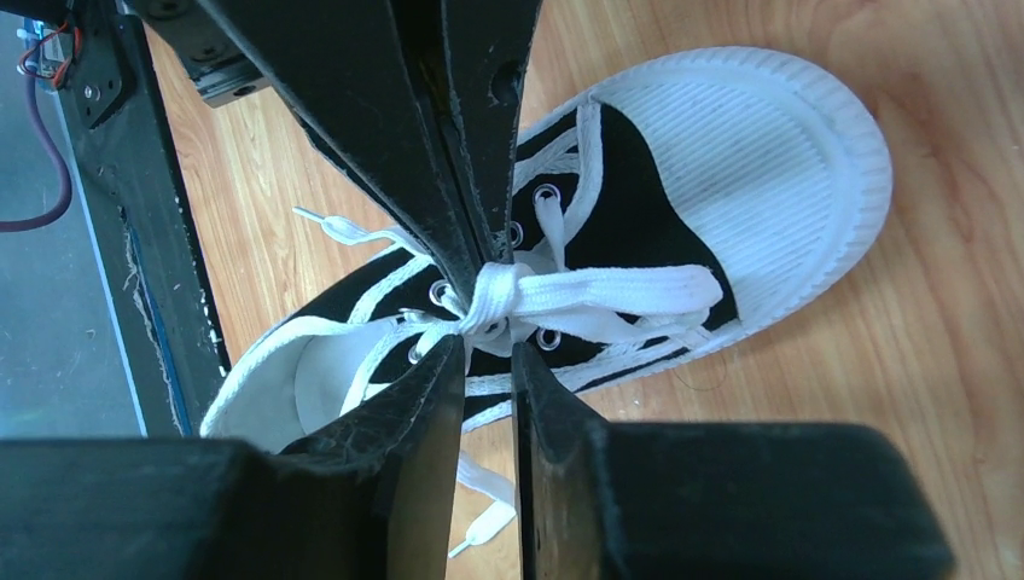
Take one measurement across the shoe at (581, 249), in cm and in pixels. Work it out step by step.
Physical span ~ 22.8 cm
Edge pixels: (205, 417), (873, 121)
Span in the image = sqrt((873 - 205)**2 + (417 - 121)**2) = 731 px
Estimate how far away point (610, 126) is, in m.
0.149
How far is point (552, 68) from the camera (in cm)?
20.0
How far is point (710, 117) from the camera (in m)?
0.134
